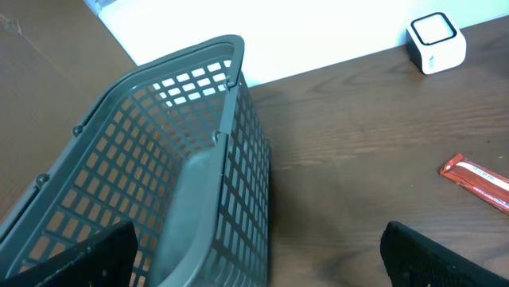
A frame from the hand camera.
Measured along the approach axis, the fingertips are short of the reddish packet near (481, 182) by 251 mm.
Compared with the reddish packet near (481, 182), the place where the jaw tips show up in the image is lower.
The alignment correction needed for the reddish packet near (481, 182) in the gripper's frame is 340 mm to the right and 150 mm down.
